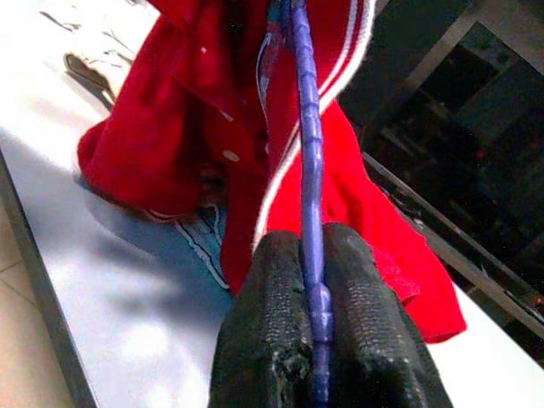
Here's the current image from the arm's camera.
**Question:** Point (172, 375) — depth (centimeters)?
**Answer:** Approximately 17.8 centimeters.

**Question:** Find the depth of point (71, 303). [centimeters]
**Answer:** Approximately 17.6 centimeters.

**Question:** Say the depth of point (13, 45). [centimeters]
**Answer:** Approximately 32.0 centimeters.

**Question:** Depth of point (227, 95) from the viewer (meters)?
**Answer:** Approximately 0.183 meters.

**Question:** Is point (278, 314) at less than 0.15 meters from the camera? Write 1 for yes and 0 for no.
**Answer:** 1

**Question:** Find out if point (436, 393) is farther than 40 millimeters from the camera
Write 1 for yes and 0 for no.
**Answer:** 1

